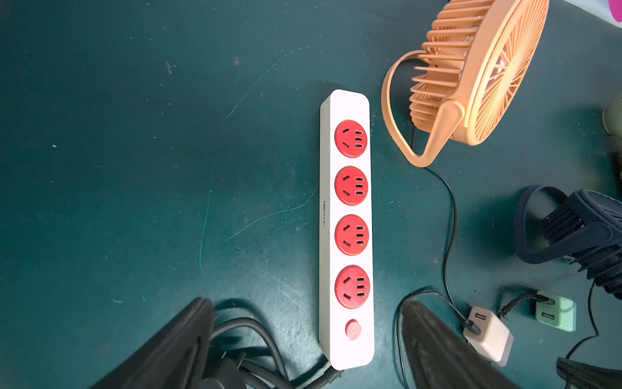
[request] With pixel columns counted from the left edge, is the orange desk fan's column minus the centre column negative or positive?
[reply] positive
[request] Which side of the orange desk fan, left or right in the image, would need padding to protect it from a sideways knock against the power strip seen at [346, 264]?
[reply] left
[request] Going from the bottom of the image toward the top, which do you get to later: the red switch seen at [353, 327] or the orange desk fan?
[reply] the orange desk fan
